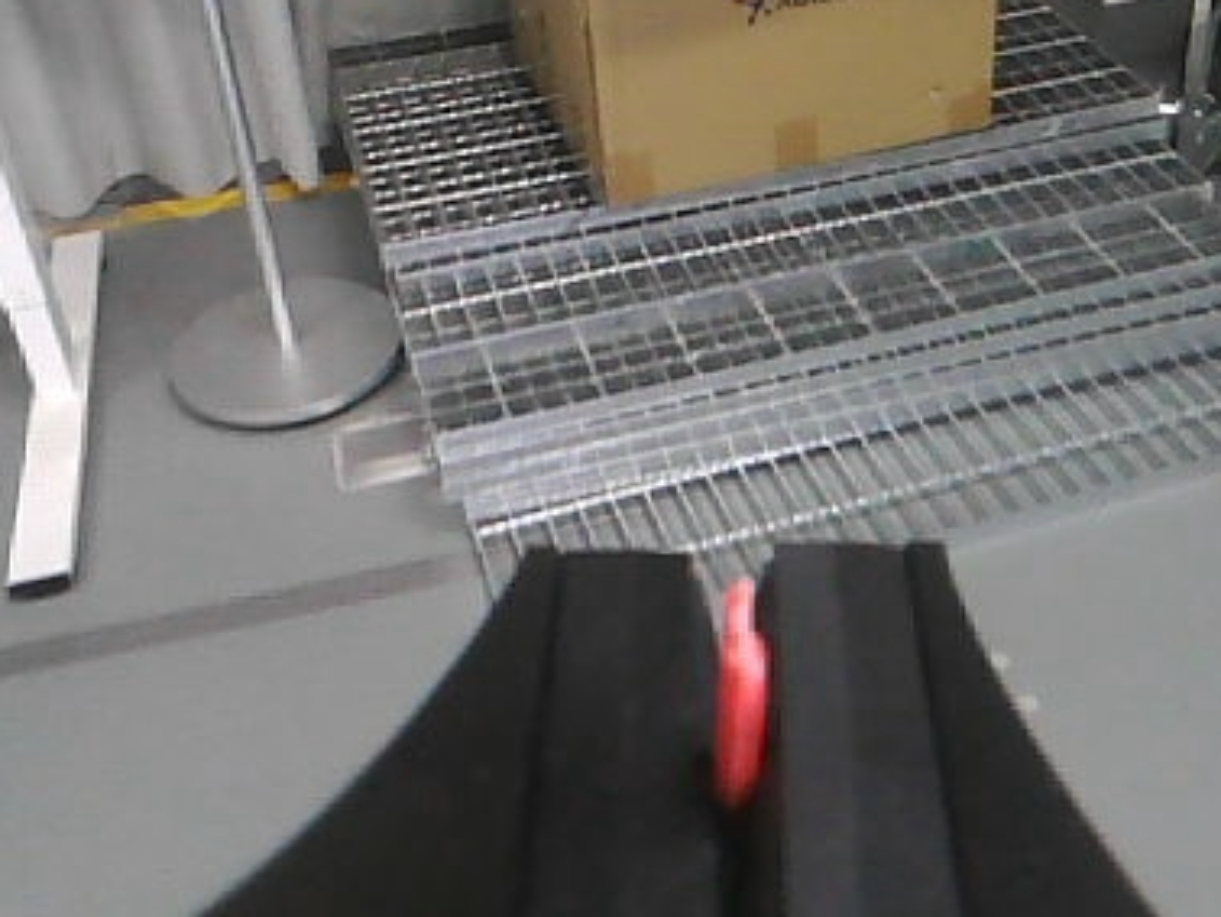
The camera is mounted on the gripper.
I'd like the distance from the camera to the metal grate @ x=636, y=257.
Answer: 69.6 in
